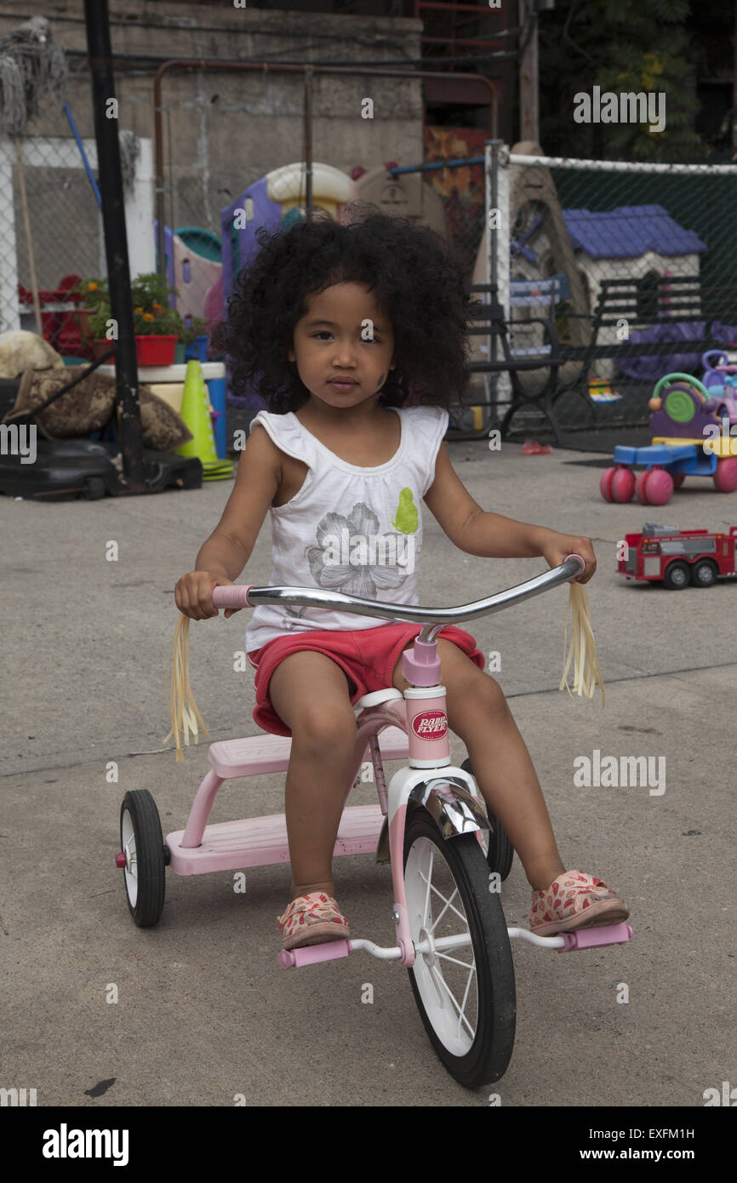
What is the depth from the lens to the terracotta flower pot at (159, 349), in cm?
860.9
